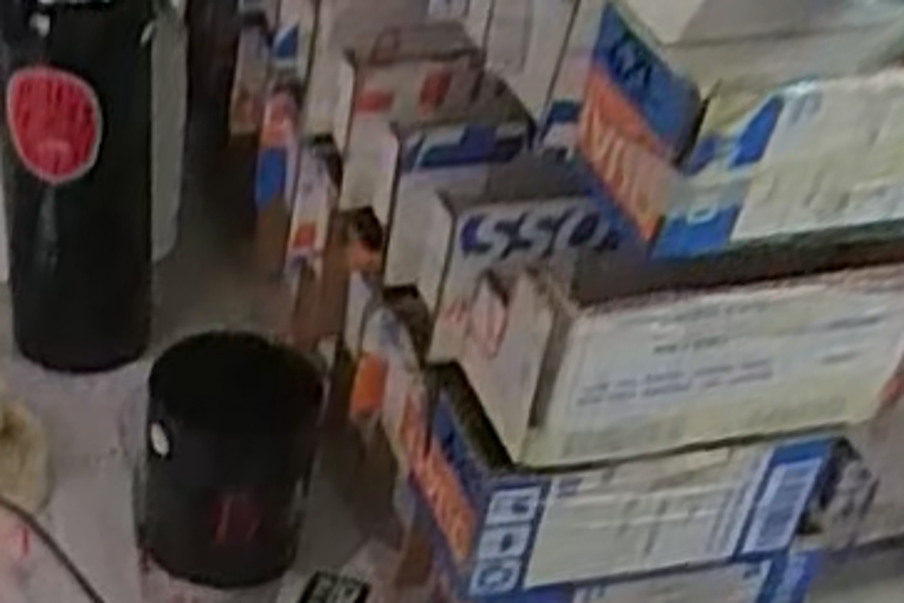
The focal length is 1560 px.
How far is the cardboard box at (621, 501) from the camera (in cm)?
64.0
